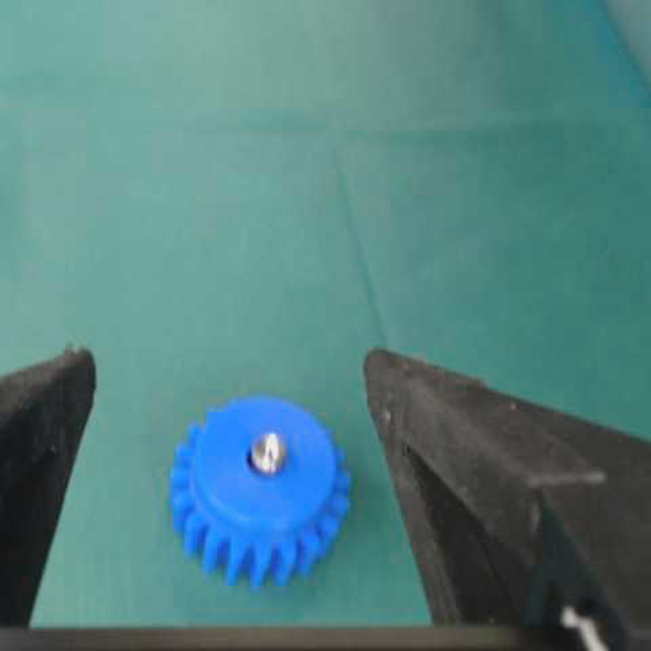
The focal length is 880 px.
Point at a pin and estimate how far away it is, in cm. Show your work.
Pixel: (267, 452)
Edges: (261, 472), (274, 433)
Size in the image = √((274 - 261)² + (472 - 433)²) = 41 px
Physical size ≈ 1.5 cm
Distance = focal length · physical size / size in the image = 880 · 1.5 / 41 = 32.2 cm
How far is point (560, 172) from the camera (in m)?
0.448
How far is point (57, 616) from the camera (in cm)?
31.2
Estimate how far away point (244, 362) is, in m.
0.374
